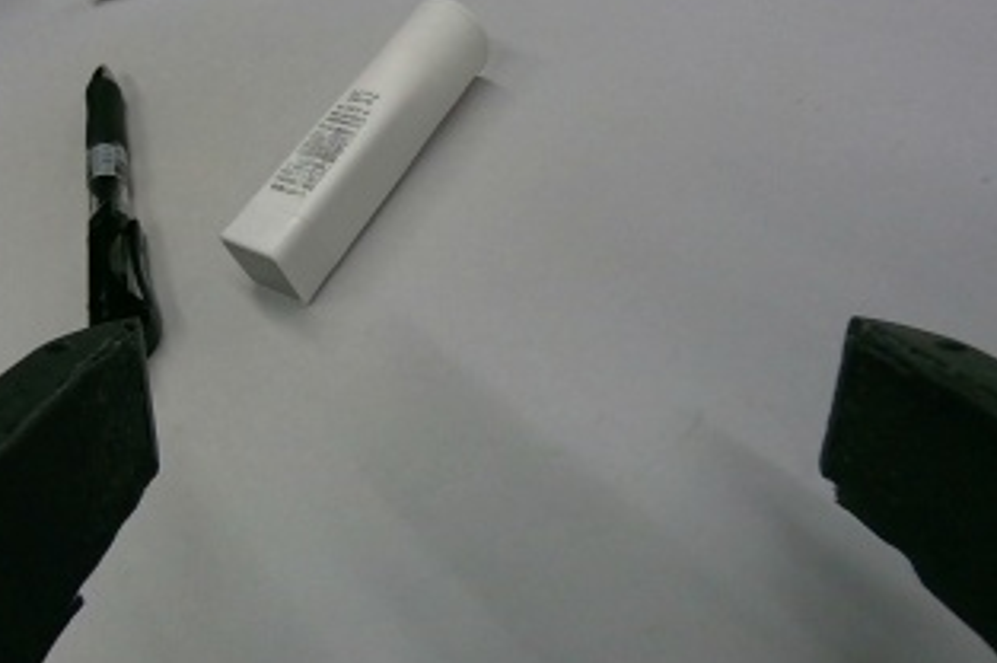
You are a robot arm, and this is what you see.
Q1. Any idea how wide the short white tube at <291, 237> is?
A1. 0.022 m

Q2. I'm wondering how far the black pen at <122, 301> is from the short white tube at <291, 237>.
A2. 0.049 m

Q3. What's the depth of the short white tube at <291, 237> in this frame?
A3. 0.153 m

